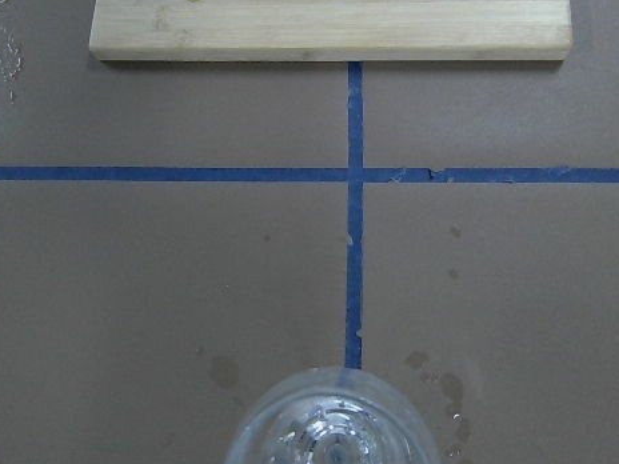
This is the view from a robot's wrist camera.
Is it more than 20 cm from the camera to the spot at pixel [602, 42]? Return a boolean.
true

